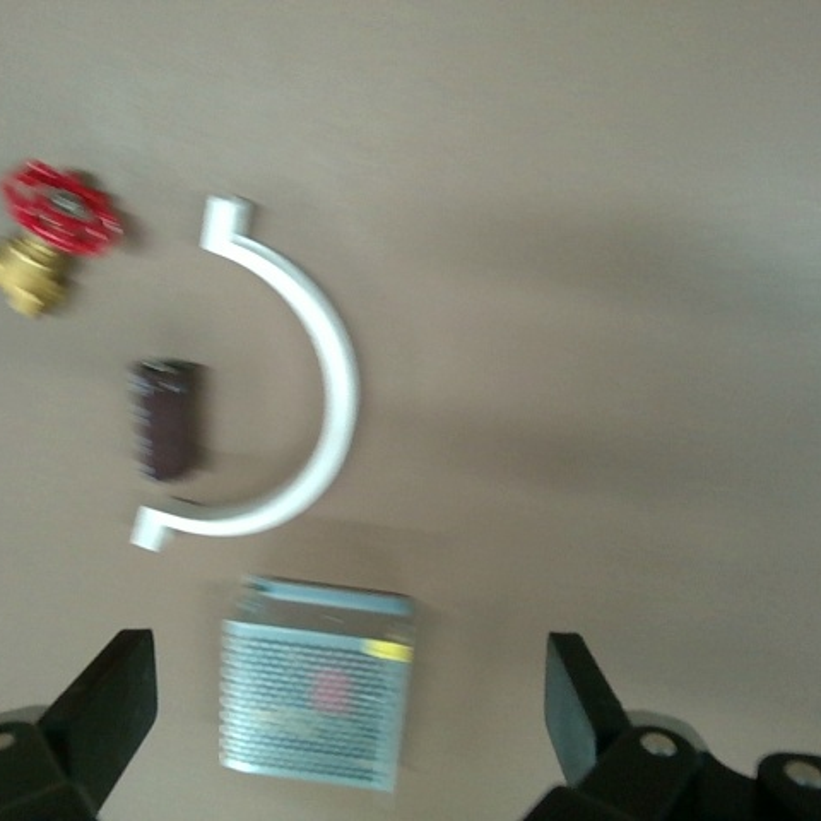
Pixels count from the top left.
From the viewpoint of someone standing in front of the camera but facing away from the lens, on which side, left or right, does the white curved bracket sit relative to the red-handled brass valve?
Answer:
Right
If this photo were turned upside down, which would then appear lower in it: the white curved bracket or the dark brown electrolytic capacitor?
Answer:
The white curved bracket
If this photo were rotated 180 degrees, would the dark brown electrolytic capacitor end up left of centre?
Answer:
No
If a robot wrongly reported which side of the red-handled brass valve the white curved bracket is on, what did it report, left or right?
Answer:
Left
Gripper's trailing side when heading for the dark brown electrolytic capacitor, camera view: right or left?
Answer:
Right
